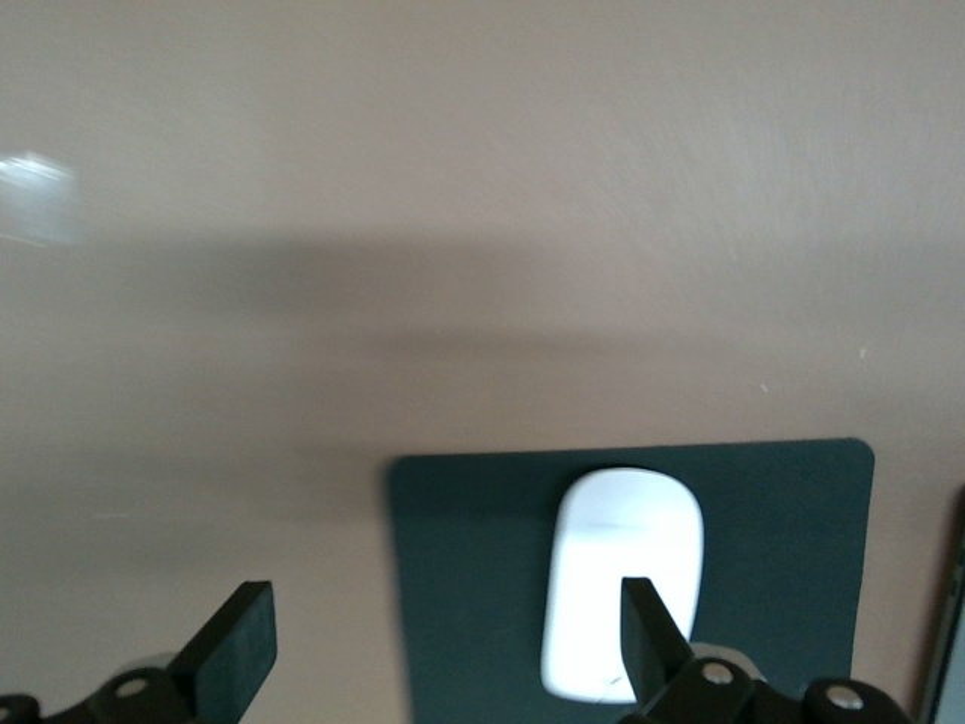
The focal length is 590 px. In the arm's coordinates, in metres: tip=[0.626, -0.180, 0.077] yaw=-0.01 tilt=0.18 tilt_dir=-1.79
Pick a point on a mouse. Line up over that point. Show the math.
Mouse: at (628, 521)
Spot straight below the gripper: (470, 462)
Error right in the picture ≈ 0.065 m
Error up in the picture ≈ -0.020 m
Picture right, in the arm's axes = (cos(yaw), sin(yaw)) = (cos(-0.01), sin(-0.01)) = (1.000, -0.010)
Picture up, in the arm's axes = (-sin(yaw), cos(yaw)) = (0.010, 1.000)
Move = error right * picture right + error up * picture up = 0.065 * (1.000, -0.010) + (-0.020) * (0.010, 1.000) = (0.065, -0.021) m
New position = tip + move = (0.626, -0.180) + (0.065, -0.021) = (0.691, -0.201) m
Length of the move = sqrt(0.065^2 + (-0.021)^2) = 0.068 m
Already lined up (within 0.02 m)? 0.068 >= 0.02, so no
